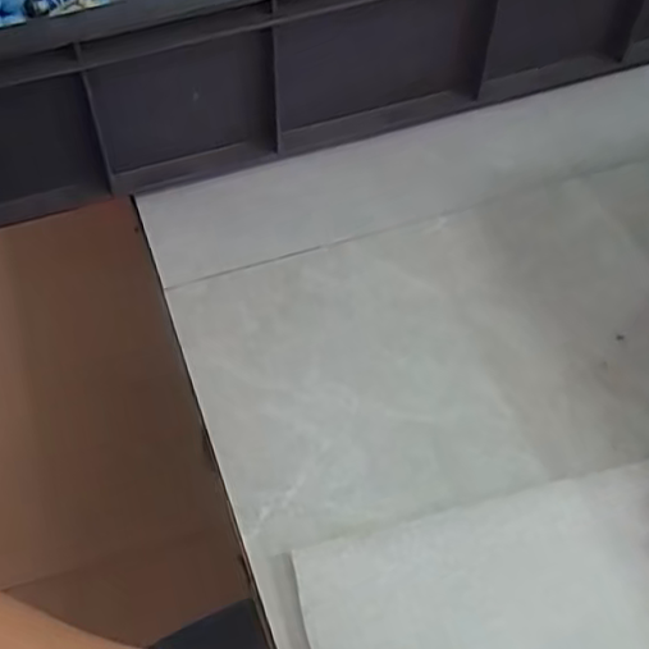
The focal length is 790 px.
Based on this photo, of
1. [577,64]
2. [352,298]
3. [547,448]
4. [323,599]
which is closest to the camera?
[323,599]

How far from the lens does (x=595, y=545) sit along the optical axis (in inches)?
13.69

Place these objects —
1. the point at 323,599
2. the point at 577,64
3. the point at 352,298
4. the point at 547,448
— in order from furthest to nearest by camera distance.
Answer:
the point at 577,64 > the point at 352,298 > the point at 547,448 > the point at 323,599

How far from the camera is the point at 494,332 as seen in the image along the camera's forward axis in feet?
1.38

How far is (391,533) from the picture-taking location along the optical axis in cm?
34.4

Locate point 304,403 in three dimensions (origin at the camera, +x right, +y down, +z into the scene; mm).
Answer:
(-11, 39, 389)

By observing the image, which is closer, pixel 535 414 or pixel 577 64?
pixel 535 414

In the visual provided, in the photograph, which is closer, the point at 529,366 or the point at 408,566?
the point at 408,566

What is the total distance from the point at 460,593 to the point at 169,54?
288 millimetres

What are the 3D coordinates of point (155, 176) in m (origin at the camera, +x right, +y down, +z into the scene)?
(-0.102, -0.089, 0.468)

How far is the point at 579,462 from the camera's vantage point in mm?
369

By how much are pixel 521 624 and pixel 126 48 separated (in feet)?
1.03

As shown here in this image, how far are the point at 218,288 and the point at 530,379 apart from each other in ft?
0.55

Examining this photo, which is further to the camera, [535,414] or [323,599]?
[535,414]

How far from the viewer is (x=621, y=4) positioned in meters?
0.51

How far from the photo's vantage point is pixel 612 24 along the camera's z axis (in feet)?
1.71

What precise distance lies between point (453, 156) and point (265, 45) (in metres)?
0.15

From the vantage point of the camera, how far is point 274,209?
1.542ft

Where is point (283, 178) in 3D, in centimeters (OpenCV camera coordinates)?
(-2.6, -8.9, 48.5)

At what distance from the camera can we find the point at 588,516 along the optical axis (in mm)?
354

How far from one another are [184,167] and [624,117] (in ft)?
0.93

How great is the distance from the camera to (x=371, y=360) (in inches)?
15.99

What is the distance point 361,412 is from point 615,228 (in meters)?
0.20
